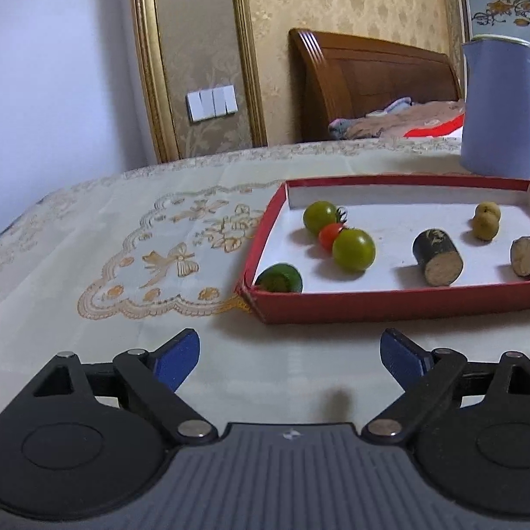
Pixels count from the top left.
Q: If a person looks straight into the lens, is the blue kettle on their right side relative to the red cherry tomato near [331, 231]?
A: No
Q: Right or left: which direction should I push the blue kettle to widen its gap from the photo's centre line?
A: Right
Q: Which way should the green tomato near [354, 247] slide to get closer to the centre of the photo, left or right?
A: Left
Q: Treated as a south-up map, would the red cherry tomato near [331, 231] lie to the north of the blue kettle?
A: Yes
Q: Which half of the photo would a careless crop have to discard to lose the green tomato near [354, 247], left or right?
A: Right
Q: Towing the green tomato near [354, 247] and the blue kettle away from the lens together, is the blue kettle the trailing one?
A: No
